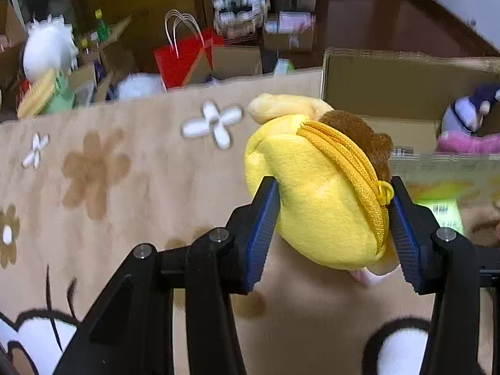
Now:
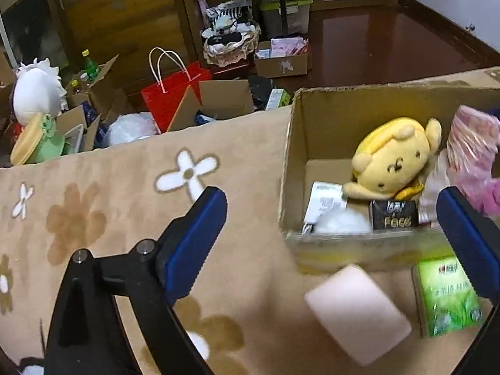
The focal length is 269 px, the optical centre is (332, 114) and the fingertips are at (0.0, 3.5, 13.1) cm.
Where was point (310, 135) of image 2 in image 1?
[331, 92]
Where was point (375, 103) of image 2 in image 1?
[388, 71]
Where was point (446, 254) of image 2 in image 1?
[439, 196]
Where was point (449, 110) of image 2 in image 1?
[446, 83]
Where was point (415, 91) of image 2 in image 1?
[421, 65]
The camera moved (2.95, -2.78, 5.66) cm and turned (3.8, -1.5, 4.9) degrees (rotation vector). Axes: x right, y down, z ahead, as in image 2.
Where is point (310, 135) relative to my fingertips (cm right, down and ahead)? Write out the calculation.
Same point in image 1: (331, 92)
Lens distortion: small
Corrected for the turn = (331, 92) rotated by (-3.8, 1.5, -4.9) degrees = (337, 110)
Disparity in x = 337 − 310 = 27 px
Pixels from centre = 337 − 332 = 5 px
Depth = (focal length × move right − pixels from centre × move ahead) / disparity = (269 × 2.95 − 5 × 5.66) / 27 = (793.55 − 28.3) / 27 = 765.25 / 27 = 28.3 cm
Right of the camera = (x − centre x) × depth / focal length = (310 − 332) × 28.3 / 269 = -2.3 cm
Down from the camera = (y − centre y) × depth / focal length = (135 − 114) × 28.3 / 269 = 2.2 cm
Offset = (right, down, depth) − fingertips = (-2.3, 2.2, 28.3) − (0.0, 3.5, 13.1) = (-2.3, -1.3, 15.2) cm
Between the fingers? no
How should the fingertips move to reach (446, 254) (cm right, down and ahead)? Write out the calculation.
Same point in image 1: (439, 196)
Lens distortion: too large to triangulate
Estimated depth ≈ 19.6 cm
Right of the camera ≈ 9.9 cm
Down from the camera ≈ 12.2 cm
Offset = (right, down, depth) − fingertips = (9.9, 12.2, 19.6) − (0.0, 3.5, 13.1) = (9.9, 8.7, 6.5) cm
Between the fingers? no
